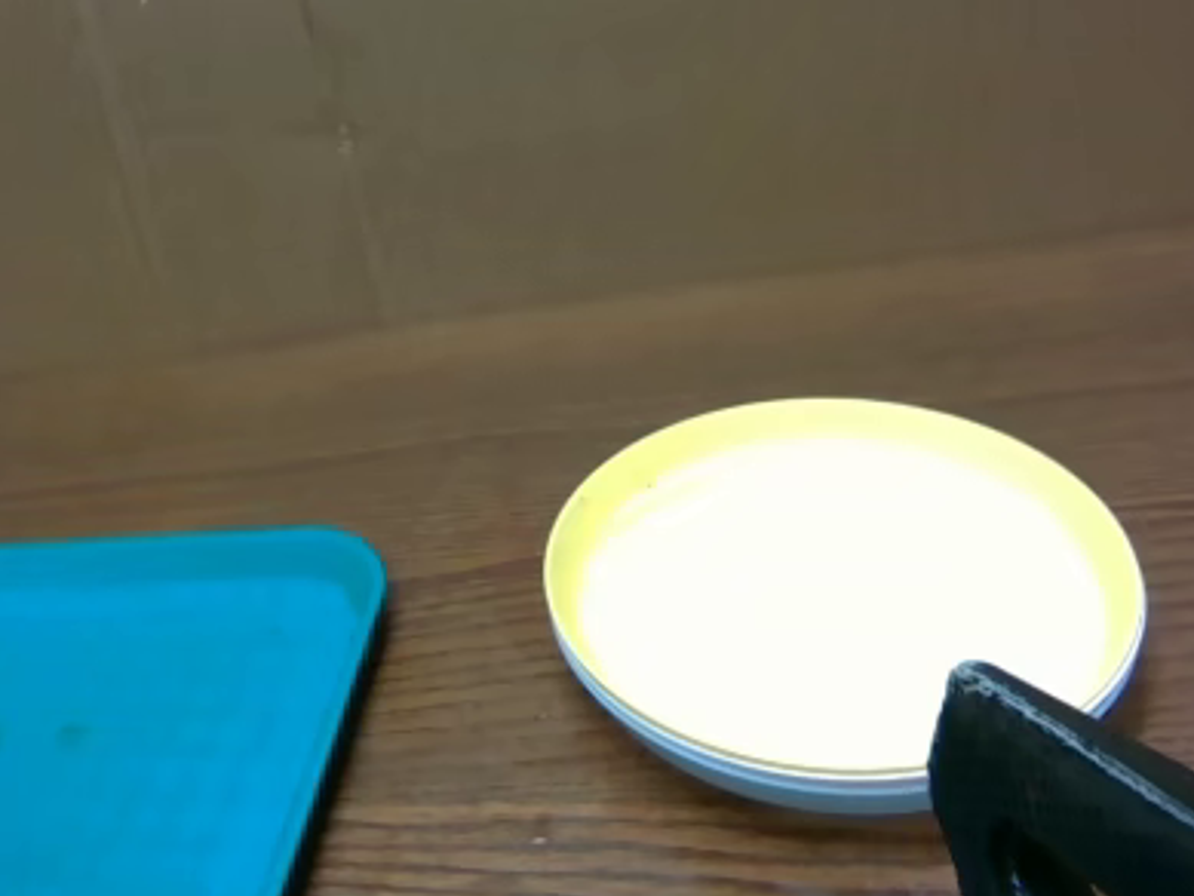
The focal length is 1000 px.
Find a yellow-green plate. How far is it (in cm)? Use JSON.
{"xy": [848, 606], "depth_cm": 34.0}
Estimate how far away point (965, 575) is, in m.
0.341
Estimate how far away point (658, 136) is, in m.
0.575
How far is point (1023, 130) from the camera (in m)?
0.543
